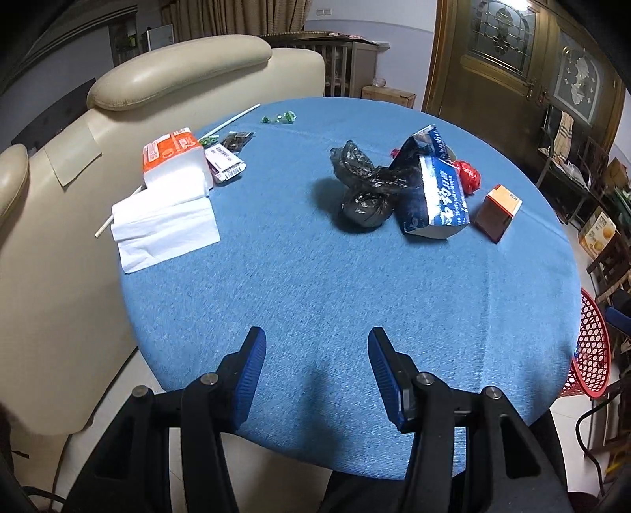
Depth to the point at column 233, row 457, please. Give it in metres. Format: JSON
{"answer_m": 0.587}
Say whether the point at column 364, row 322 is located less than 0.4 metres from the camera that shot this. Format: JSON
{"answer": true}
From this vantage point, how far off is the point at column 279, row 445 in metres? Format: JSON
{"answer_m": 0.135}
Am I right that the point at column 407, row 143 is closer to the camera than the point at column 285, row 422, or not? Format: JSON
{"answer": false}
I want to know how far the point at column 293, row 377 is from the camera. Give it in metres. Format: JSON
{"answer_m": 0.167}
